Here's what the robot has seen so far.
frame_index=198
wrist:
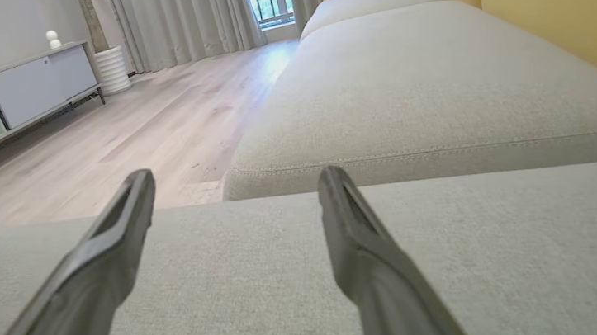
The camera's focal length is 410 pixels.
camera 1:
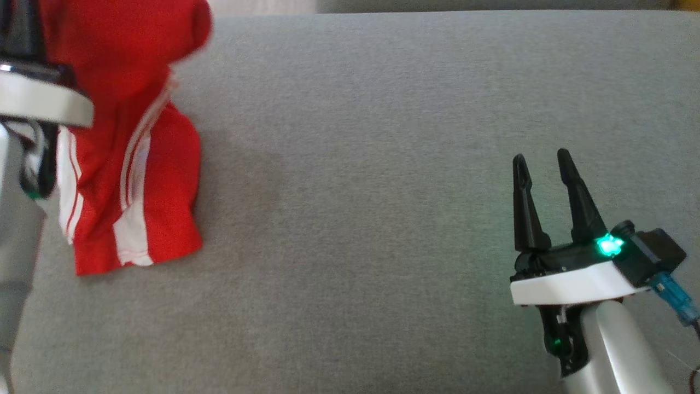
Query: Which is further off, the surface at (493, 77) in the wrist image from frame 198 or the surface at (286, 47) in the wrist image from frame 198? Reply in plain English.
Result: Probably the surface at (286, 47) in the wrist image from frame 198.
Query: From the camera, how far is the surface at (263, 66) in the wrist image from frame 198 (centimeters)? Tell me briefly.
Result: About 278.1 cm from the camera.
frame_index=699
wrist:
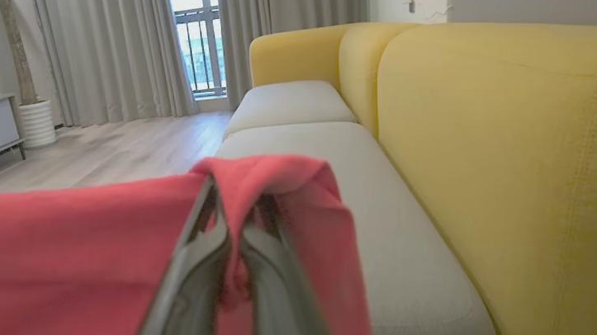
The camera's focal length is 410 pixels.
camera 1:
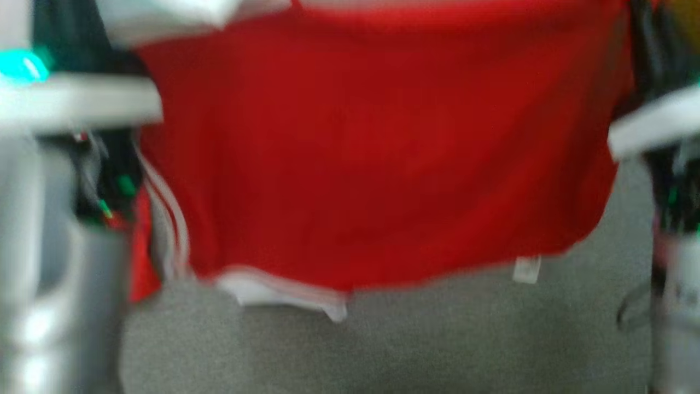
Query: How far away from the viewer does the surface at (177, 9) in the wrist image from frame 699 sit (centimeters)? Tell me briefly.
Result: Roughly 351.4 cm from the viewpoint.
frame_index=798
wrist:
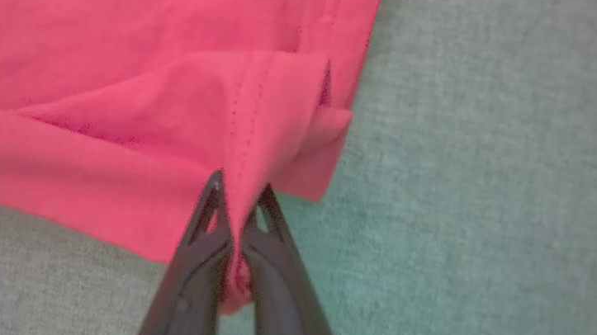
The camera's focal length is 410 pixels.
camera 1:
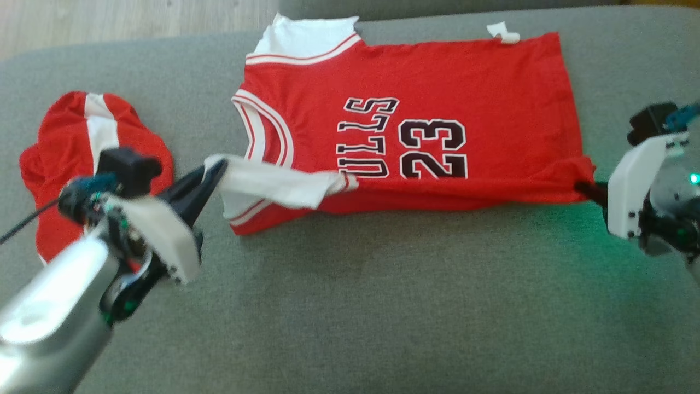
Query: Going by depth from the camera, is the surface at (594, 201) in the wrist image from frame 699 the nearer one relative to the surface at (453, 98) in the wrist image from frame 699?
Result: yes
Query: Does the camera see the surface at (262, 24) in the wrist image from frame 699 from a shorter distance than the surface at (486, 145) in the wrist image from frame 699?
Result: no
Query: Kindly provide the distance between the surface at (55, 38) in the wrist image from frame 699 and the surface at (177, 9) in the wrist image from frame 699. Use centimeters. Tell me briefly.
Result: roughly 117.2 cm
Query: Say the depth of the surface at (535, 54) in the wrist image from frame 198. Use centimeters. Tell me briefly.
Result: Around 70.0 cm.
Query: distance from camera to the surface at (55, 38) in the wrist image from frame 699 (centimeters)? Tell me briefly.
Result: Depth: 339.7 cm.
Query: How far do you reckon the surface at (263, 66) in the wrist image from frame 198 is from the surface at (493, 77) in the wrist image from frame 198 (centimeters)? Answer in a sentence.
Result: It comes to 229.1 cm.
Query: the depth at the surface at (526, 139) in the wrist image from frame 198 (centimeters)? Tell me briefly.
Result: Maybe 50.5 cm.
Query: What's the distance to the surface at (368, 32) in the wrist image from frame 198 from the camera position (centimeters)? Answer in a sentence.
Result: The depth is 110.7 cm.
